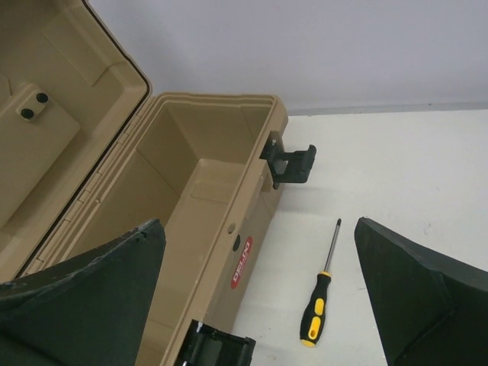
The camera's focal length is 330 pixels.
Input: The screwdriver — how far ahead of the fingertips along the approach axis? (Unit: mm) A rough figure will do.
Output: 58 mm more.
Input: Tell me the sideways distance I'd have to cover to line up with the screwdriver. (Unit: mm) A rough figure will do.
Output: Just about 67 mm right.
